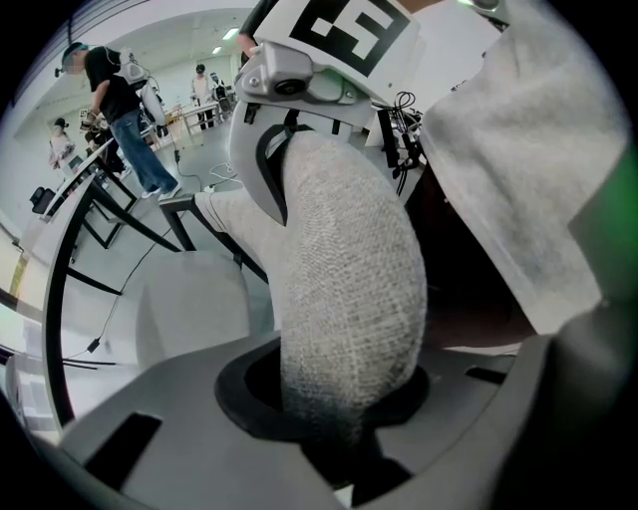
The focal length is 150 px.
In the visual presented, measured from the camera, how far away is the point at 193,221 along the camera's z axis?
100.8cm
